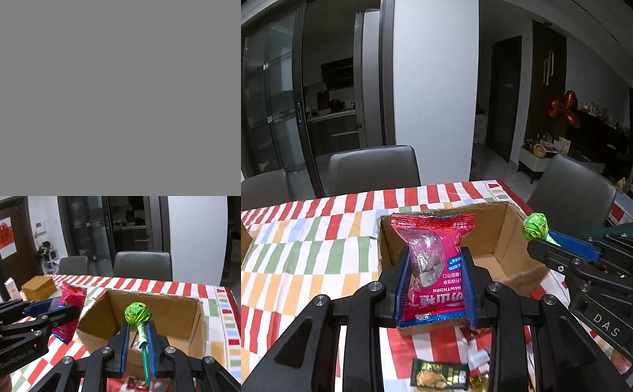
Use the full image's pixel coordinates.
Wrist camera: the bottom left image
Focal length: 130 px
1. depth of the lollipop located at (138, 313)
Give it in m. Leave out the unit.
0.112
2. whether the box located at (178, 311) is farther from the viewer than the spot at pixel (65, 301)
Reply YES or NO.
YES
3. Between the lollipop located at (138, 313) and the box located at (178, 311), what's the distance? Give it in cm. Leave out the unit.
20.2
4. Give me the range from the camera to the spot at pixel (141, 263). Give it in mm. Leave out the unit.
751
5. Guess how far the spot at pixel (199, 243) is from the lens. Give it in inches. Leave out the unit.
40.0
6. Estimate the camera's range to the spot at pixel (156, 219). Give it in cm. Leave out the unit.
123.5
